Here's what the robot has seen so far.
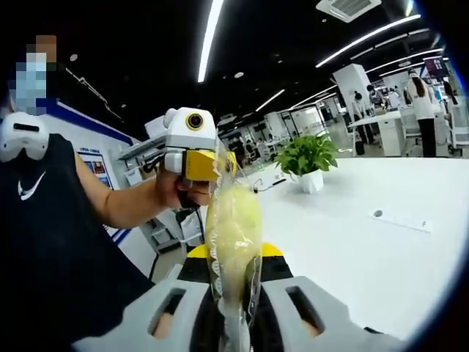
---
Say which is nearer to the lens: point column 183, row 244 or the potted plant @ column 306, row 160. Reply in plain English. That would be the potted plant @ column 306, row 160.
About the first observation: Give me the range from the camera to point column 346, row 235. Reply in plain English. Depth: 0.385 metres.
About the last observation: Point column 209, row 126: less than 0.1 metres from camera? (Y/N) N
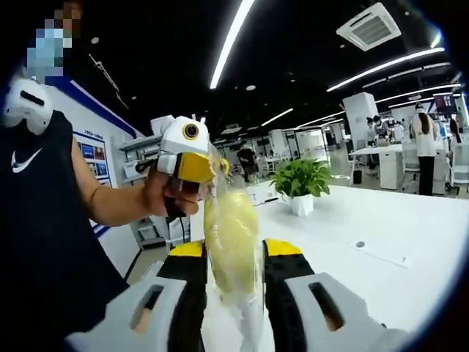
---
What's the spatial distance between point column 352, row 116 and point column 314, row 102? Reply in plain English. Looks like 1.593 metres.
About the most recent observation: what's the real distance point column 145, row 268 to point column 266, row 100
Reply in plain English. Estimated: 4.987 metres.
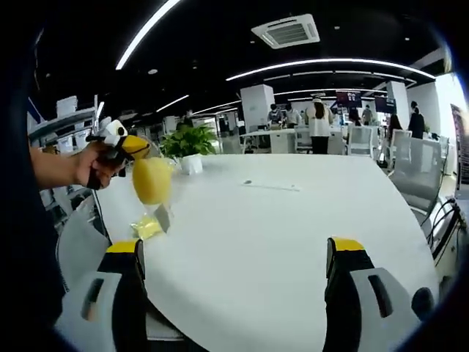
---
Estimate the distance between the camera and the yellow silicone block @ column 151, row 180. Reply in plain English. 0.201 metres or so.
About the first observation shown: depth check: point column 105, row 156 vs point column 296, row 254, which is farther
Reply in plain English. That's point column 105, row 156.
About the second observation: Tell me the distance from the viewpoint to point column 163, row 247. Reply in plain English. 2.193 metres or so.
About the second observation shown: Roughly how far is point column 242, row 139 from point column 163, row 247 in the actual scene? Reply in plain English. Close to 4.890 metres.
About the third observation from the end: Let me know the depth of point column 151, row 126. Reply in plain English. Roughly 2.249 metres.
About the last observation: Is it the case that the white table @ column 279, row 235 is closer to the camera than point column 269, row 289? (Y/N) N
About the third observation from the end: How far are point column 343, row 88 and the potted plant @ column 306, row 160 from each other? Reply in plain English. Approximately 5.651 metres.
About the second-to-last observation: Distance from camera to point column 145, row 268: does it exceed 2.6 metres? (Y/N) N
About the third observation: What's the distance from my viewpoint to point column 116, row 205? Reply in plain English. Maybe 0.647 metres.
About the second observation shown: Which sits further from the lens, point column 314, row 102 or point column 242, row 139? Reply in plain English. Point column 242, row 139 sits farther back.
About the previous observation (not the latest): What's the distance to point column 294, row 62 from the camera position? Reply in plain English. Roughly 2.368 metres from the viewpoint.
